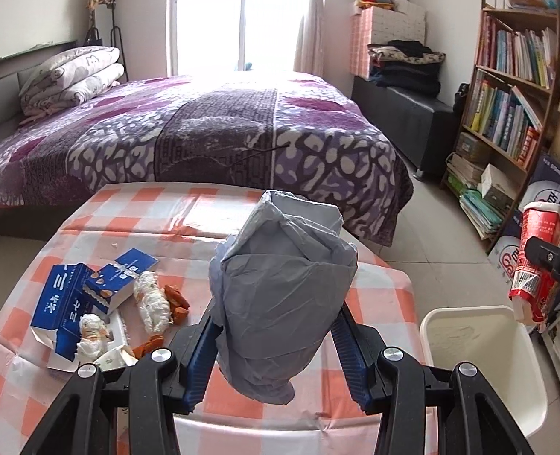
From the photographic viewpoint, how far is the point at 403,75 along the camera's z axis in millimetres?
1405

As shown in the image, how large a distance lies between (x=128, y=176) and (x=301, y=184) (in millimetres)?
397

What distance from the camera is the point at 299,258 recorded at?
0.094 metres

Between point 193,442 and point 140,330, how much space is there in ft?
0.466

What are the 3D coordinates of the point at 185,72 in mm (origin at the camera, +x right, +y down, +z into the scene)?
(-949, -1582, 2206)

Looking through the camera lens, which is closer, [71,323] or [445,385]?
[445,385]

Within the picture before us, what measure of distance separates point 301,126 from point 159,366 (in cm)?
56.7

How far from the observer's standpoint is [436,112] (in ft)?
3.110

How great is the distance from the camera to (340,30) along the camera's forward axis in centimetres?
184.3

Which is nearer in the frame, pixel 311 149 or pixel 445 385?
pixel 445 385

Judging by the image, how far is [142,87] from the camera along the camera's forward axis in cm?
128.4

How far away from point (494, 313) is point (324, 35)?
2434mm

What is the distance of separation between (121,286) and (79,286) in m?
0.068

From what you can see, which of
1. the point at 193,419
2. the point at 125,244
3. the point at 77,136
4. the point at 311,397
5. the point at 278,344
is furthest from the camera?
the point at 77,136

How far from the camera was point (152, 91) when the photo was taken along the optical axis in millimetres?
1040

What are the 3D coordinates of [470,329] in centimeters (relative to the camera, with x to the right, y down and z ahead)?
(30.9, 16.0, 31.9)

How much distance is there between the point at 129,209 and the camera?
0.424 meters

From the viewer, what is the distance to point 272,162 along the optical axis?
0.525 metres

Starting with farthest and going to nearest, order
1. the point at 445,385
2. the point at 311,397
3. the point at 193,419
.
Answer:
1. the point at 311,397
2. the point at 193,419
3. the point at 445,385

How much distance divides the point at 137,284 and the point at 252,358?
239 millimetres

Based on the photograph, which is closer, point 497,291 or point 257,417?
point 257,417

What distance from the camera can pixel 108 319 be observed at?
24.5 cm

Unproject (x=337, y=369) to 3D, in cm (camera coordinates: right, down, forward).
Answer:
(6.1, 14.7, 24.1)
